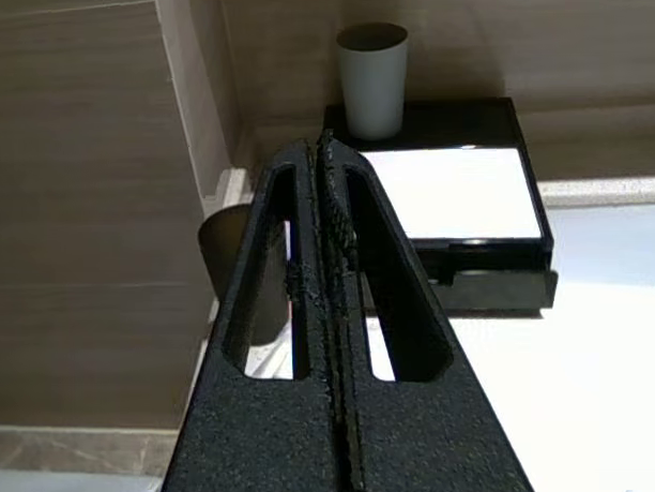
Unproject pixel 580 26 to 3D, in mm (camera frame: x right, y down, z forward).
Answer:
(271, -237, 763)

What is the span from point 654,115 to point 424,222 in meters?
0.354

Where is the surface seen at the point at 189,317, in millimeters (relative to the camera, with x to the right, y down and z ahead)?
(-149, 77, 749)

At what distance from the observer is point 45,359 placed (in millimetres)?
812

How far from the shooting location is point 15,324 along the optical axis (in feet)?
2.539

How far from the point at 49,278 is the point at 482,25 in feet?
1.780

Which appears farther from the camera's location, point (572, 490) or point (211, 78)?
point (211, 78)

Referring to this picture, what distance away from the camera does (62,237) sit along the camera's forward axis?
679 millimetres

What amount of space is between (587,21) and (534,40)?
0.180 feet

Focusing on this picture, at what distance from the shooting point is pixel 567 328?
794 millimetres

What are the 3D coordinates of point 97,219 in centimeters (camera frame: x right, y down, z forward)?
(-22.4, -2.6, 66.1)

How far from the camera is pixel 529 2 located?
748 millimetres

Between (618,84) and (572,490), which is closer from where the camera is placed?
(572,490)

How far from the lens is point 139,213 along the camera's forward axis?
0.654 metres

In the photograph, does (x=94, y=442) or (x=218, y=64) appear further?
(x=94, y=442)

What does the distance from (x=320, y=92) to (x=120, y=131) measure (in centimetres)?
30.2

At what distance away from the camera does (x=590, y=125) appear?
0.832 m

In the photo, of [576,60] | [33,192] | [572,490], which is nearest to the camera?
[572,490]

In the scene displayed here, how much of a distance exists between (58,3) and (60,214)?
21.9 centimetres

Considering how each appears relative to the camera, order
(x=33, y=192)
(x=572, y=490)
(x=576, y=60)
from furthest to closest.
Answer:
(x=576, y=60)
(x=33, y=192)
(x=572, y=490)

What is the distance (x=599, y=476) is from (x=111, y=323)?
19.63 inches

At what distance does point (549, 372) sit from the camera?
0.596 meters

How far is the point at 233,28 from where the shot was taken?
782 mm
